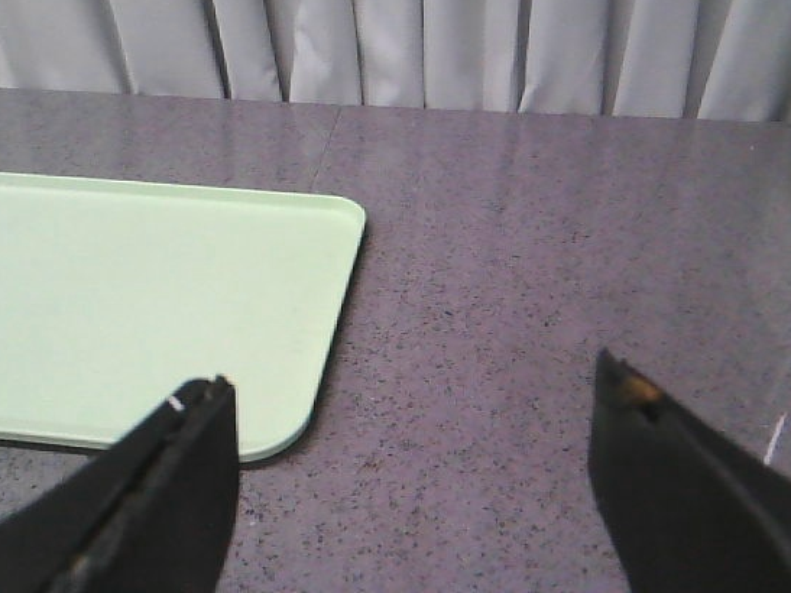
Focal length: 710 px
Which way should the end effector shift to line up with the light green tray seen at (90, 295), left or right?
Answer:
The answer is left.
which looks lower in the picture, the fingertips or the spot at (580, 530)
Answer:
In the picture, the spot at (580, 530) appears lower than the fingertips.
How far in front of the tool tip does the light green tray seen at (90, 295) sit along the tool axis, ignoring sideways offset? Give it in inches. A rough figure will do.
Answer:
About 13 inches, forward only.
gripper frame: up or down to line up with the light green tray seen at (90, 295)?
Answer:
It's down in the gripper's frame.
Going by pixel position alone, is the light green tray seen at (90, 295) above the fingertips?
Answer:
Yes.
